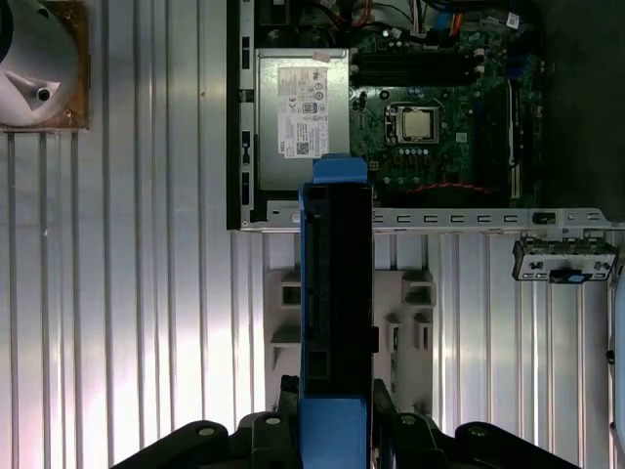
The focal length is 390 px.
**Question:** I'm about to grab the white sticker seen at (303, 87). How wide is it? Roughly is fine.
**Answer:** 4 centimeters

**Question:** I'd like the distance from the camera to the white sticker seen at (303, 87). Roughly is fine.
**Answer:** 32 centimeters

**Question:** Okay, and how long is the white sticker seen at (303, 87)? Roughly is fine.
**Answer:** 8 centimeters

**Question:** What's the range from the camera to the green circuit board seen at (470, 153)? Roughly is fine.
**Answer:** 47 centimeters

